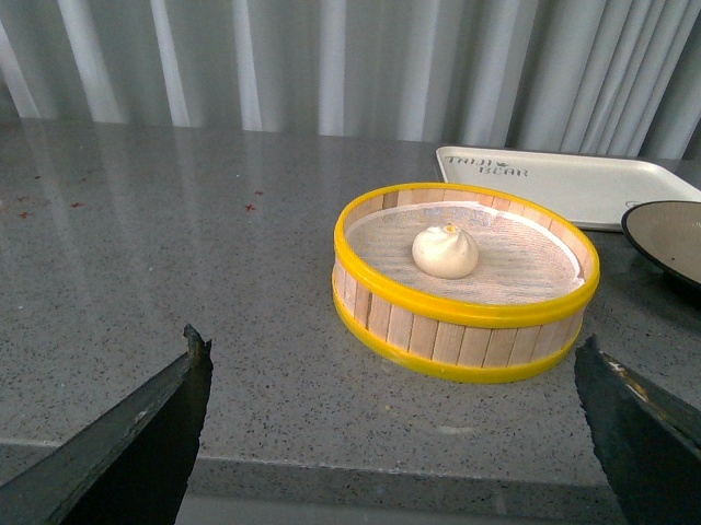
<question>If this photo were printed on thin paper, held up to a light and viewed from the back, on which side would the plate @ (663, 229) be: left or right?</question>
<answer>left</answer>
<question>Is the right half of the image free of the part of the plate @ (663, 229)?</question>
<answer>no</answer>
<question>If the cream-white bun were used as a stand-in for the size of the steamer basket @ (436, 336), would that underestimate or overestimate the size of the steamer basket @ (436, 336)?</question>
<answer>underestimate</answer>
